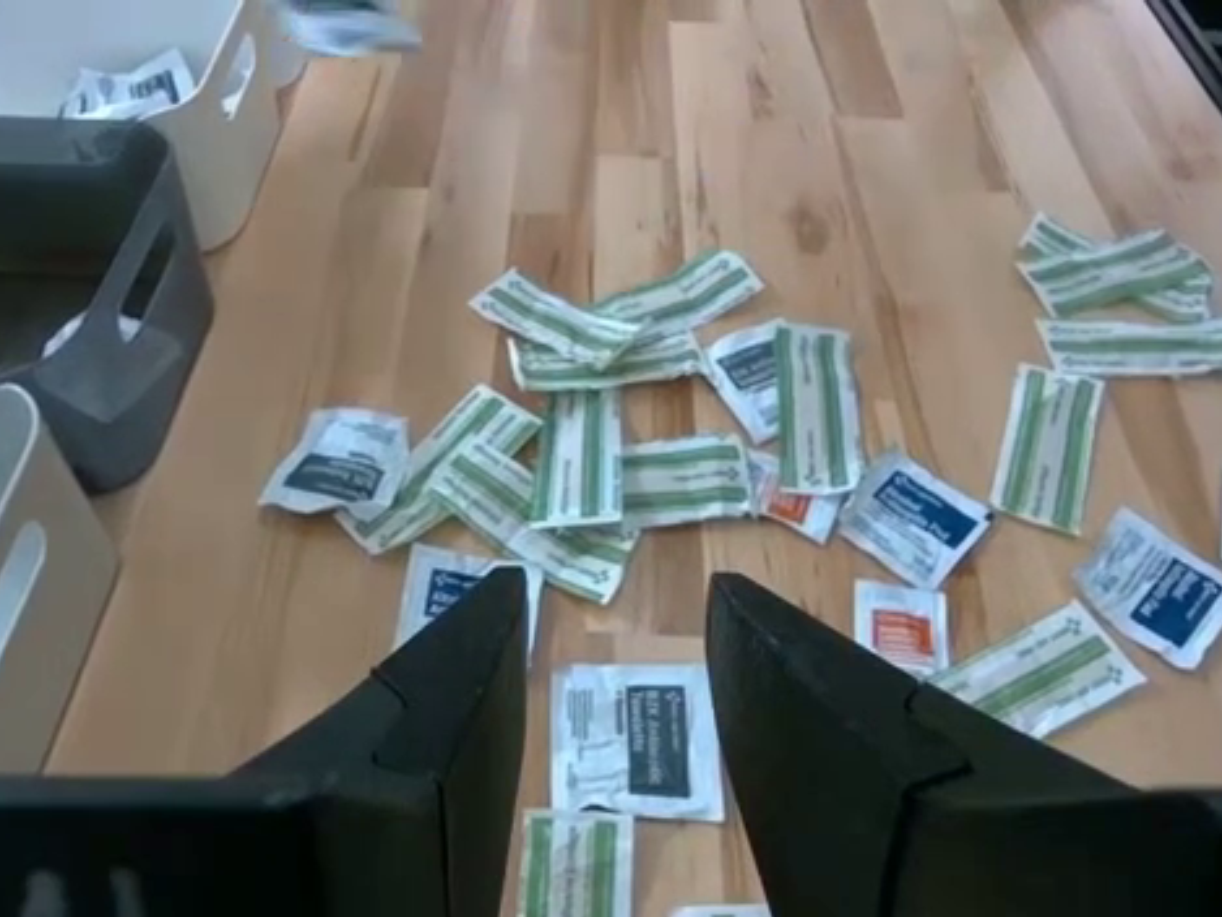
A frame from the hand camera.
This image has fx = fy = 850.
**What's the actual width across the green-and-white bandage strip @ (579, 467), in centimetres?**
approximately 3.2 centimetres

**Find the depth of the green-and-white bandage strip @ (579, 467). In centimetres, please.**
approximately 33.5 centimetres

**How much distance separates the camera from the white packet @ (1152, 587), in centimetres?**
approximately 31.0 centimetres

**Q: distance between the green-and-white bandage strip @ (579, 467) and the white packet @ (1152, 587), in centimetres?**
approximately 21.9 centimetres

